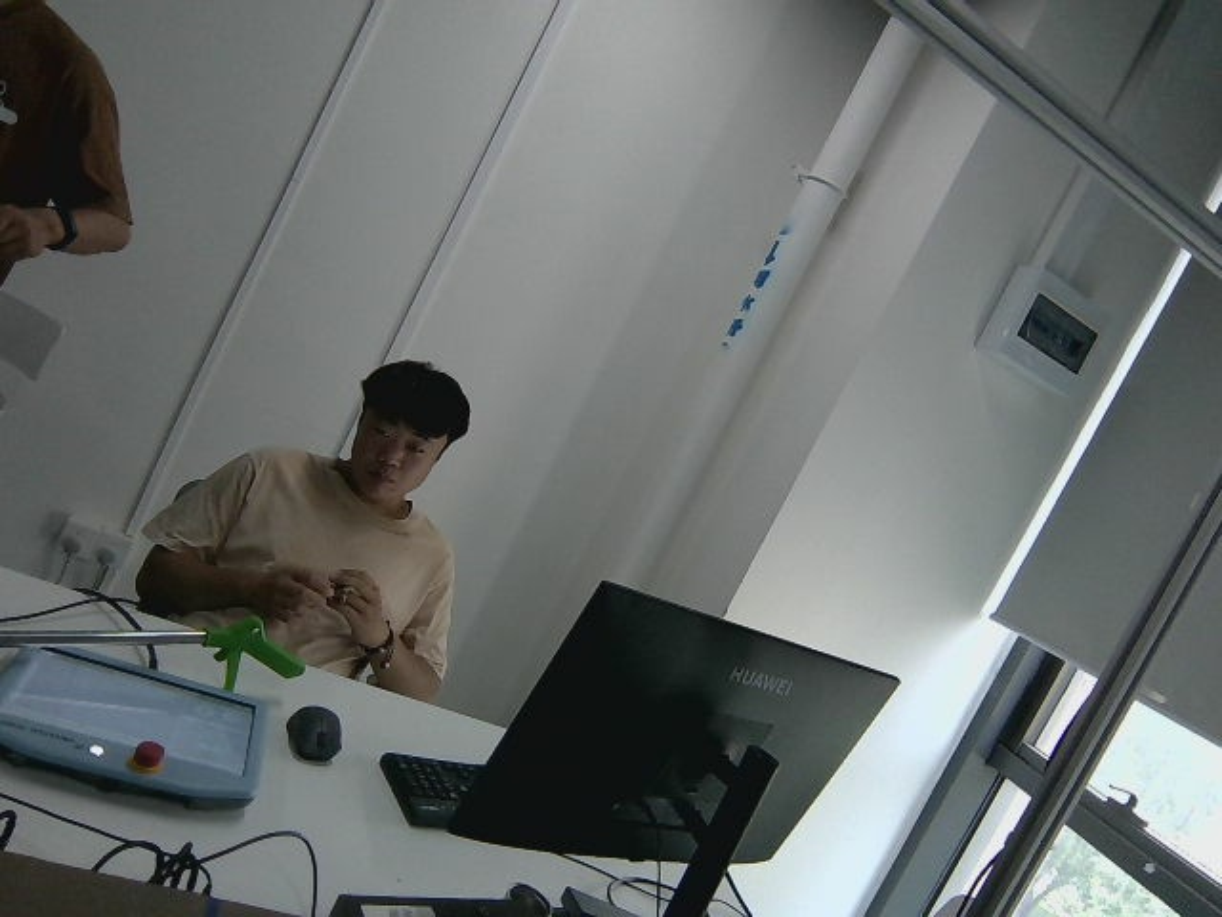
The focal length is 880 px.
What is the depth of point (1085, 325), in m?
2.317
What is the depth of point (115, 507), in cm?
241.7
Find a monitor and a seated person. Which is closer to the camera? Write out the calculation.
Monitor: at (650, 736), depth ≈ 96.4 cm
Seated person: at (333, 556), depth ≈ 168.3 cm
Depths: 96.4 < 168.3
Answer: monitor
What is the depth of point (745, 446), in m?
2.507
